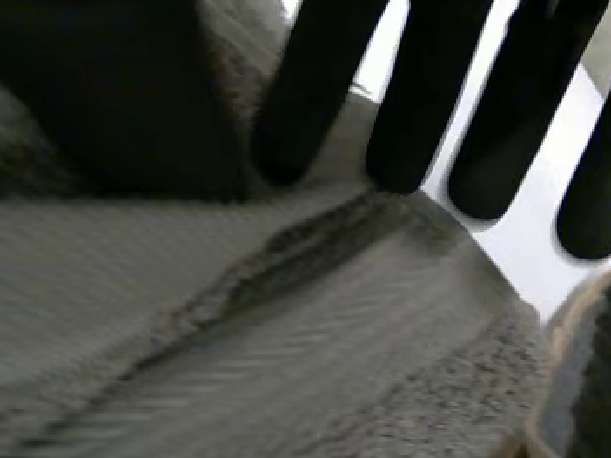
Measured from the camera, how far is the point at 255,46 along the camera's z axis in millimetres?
201

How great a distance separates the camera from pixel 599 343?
8.79 inches

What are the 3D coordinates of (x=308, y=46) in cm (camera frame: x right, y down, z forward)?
(0.1, -3.6, 13.8)

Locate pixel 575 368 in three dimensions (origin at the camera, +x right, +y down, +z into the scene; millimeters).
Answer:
(83, 43, 204)

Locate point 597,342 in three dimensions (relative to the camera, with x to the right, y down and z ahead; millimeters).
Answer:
(99, 38, 224)

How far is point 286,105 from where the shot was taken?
14.1 cm

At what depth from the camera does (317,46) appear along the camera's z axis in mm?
138

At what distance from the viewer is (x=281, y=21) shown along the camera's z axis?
0.21m

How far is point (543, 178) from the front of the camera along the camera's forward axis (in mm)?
319

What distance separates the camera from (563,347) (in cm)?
21.5

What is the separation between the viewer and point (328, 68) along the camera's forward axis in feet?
0.46

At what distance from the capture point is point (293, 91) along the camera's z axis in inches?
5.52
